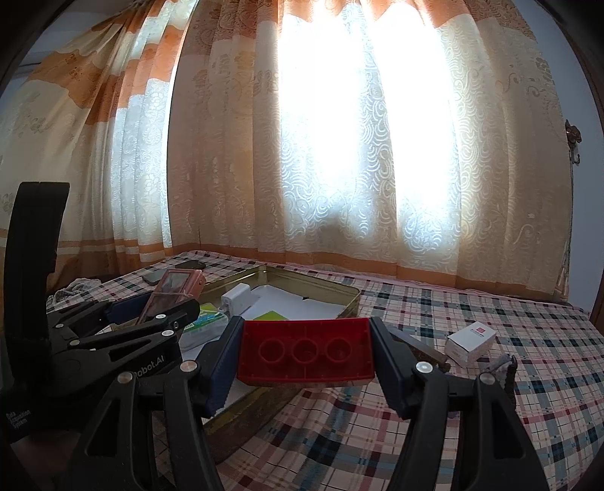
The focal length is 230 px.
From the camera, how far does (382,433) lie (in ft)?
0.493

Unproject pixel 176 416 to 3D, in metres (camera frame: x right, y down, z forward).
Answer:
(-0.036, 0.044, 0.046)

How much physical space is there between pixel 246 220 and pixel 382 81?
0.487 m

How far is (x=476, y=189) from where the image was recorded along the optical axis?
0.369 m

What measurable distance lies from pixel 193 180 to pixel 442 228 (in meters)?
0.689

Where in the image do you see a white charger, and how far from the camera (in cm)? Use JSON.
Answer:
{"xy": [236, 297], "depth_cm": 32.1}

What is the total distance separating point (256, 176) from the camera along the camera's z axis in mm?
537

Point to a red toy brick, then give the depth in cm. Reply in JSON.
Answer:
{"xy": [305, 353], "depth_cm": 10.2}

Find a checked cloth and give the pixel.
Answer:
[451,443]

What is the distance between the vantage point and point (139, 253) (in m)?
0.728

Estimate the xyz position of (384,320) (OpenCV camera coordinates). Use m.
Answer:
(0.122, 0.093, 0.335)

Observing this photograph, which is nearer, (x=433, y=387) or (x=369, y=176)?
(x=433, y=387)

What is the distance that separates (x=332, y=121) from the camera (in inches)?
17.39

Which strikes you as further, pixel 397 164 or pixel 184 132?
pixel 184 132

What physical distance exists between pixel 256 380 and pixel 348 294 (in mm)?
256

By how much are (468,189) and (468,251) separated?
0.134m

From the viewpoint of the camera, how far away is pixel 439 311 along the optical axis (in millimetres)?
353

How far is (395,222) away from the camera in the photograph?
18.19 inches

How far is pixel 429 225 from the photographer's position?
1.408ft

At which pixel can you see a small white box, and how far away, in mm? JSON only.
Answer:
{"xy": [470, 342], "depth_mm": 221}

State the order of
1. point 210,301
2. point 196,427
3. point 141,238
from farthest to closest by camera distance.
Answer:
point 141,238, point 210,301, point 196,427
